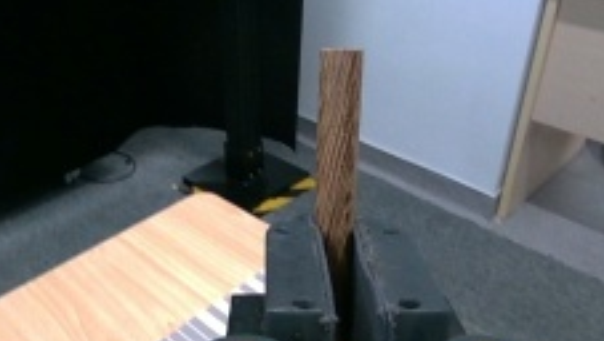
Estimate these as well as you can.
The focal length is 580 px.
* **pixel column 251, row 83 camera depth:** 1.70 m
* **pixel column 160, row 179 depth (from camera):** 1.85 m
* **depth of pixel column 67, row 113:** 1.65 m
